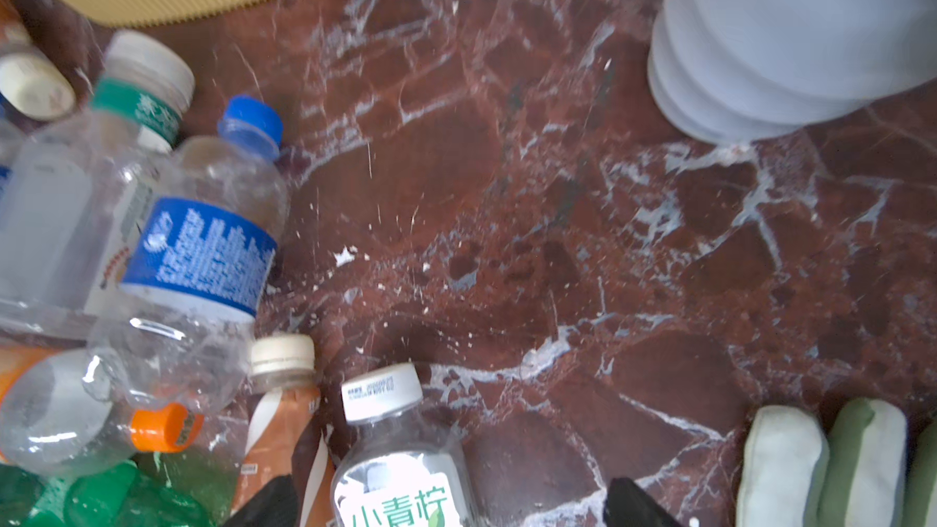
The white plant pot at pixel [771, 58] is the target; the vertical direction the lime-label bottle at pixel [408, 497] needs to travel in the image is up.
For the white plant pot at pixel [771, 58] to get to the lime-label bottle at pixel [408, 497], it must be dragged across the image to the left.
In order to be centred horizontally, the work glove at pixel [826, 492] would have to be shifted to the left.
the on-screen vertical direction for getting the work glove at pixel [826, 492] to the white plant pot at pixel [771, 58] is up
